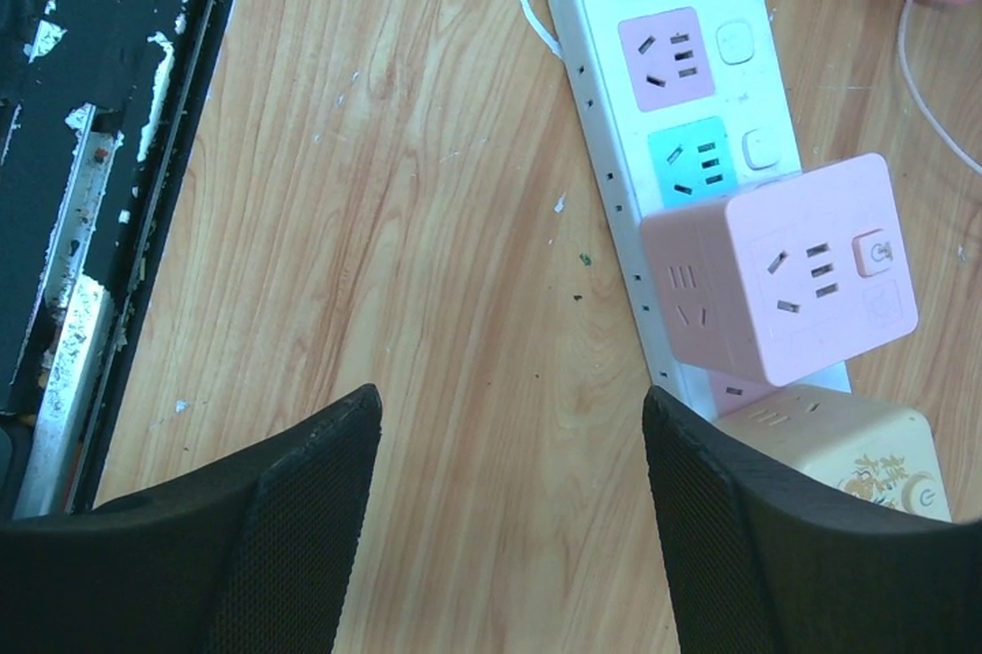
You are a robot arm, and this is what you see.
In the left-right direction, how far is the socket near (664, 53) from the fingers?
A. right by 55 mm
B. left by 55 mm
A
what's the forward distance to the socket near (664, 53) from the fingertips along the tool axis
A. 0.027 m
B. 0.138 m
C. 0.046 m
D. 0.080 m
B
